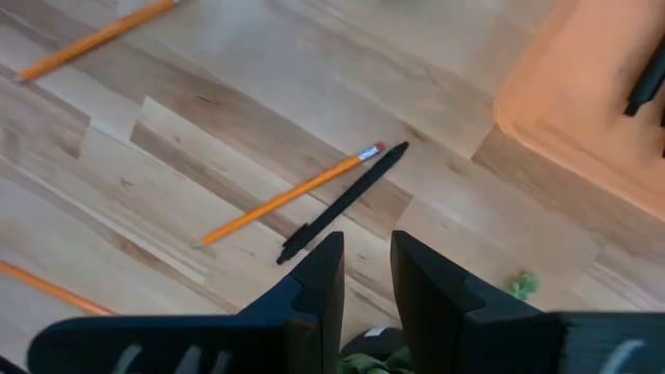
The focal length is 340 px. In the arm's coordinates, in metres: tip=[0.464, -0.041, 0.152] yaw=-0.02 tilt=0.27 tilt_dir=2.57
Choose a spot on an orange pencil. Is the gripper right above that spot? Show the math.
Orange pencil: pixel (375, 150)
Where the gripper would land: (399, 170)
Error right in the picture ≈ -0.018 m
Error up in the picture ≈ 0.015 m
Picture right, in the arm's axes = (cos(yaw), sin(yaw)) = (cos(-0.02), sin(-0.02)) = (1.000, -0.020)
Picture up, in the arm's axes = (-sin(yaw), cos(yaw)) = (0.020, 1.000)
Move = error right × picture right + error up × picture up = -0.018 × (1.000, -0.020) + 0.015 × (0.020, 1.000) = (-0.018, 0.015) m
Goal = tip + move = (0.464, -0.041) + (-0.018, 0.015) = (0.446, -0.026) m
Length of the move = √((-0.018)² + 0.015²) = 0.023 m
Lined up (within 0.02 m)? 0.023 ≥ 0.02, so no
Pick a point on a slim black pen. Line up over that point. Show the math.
Slim black pen: pixel (308, 232)
Where the gripper would land: (399, 170)
Error right in the picture ≈ -0.072 m
Error up in the picture ≈ -0.054 m
Picture right, in the arm's axes = (cos(yaw), sin(yaw)) = (cos(-0.02), sin(-0.02)) = (1.000, -0.020)
Picture up, in the arm's axes = (-sin(yaw), cos(yaw)) = (0.020, 1.000)
Move = error right × picture right + error up × picture up = -0.072 × (1.000, -0.020) + (-0.054) × (0.020, 1.000) = (-0.073, -0.053) m
Goal = tip + move = (0.464, -0.041) + (-0.073, -0.053) = (0.391, -0.094) m
Length of the move = √((-0.073)² + (-0.053)²) = 0.090 m
Lined up already (within 0.02 m)? 0.090 ≥ 0.02, so no
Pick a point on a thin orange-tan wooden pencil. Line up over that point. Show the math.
Thin orange-tan wooden pencil: pixel (102, 34)
Where the gripper would land: (399, 170)
Error right in the picture ≈ -0.242 m
Error up in the picture ≈ 0.104 m
Picture right, in the arm's axes = (cos(yaw), sin(yaw)) = (cos(-0.02), sin(-0.02)) = (1.000, -0.020)
Picture up, in the arm's axes = (-sin(yaw), cos(yaw)) = (0.020, 1.000)
Move = error right × picture right + error up × picture up = -0.242 × (1.000, -0.020) + 0.104 × (0.020, 1.000) = (-0.240, 0.109) m
Goal = tip + move = (0.464, -0.041) + (-0.240, 0.109) = (0.224, 0.068) m
Length of the move = √((-0.240)² + 0.109²) = 0.264 m
Lined up already (within 0.02 m)? 0.264 ≥ 0.02, so no
